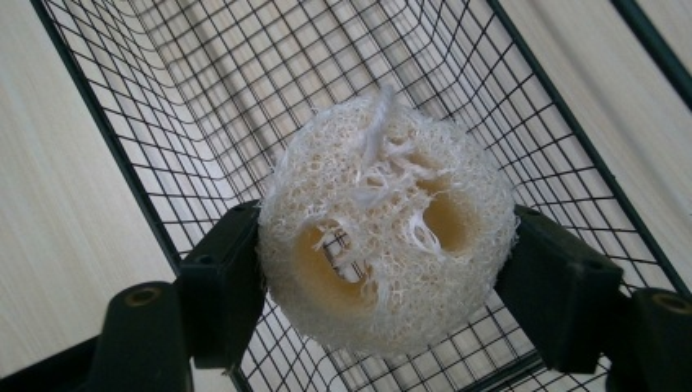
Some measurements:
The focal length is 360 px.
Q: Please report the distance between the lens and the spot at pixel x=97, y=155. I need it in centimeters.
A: Estimated at 22.1 cm.
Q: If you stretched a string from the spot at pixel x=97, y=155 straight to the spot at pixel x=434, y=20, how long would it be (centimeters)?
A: ~22.1 cm
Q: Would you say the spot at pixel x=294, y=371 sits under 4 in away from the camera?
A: No
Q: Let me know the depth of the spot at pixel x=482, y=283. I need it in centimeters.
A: 7.2 cm or so.
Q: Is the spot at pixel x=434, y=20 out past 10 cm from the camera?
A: Yes
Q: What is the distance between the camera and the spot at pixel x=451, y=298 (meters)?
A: That's 0.070 m.
